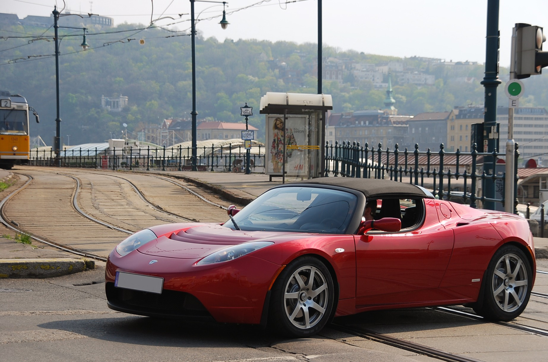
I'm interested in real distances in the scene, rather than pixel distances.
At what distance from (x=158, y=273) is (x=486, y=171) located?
9066 mm

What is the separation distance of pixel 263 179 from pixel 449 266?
56.3ft

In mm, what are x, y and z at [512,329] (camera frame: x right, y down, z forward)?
(1926, 1204, 5496)

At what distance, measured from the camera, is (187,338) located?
4.60m

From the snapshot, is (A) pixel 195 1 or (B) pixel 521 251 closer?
(B) pixel 521 251

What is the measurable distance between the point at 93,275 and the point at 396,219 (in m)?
3.61

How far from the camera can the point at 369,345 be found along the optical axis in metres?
4.64

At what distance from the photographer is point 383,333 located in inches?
200

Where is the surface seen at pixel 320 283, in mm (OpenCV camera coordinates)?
(329, 732, 4859)

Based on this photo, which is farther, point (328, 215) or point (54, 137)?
point (54, 137)

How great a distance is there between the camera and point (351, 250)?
199 inches

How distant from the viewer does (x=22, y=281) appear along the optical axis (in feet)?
22.6

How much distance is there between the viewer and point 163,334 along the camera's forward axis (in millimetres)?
4703

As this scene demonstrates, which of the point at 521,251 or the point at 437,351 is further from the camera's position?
the point at 521,251

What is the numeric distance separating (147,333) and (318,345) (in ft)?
3.92

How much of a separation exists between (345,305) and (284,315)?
613 mm

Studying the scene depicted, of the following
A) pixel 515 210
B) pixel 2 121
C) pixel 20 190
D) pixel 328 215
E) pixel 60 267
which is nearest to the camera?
pixel 328 215

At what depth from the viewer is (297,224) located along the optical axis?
5309 mm

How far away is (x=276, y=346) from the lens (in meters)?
4.48

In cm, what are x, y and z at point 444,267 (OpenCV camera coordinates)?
(140, 71, 559)

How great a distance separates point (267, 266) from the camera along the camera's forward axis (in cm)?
460

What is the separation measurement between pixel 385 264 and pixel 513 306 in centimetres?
143

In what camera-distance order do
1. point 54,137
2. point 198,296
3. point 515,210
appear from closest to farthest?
point 198,296, point 515,210, point 54,137
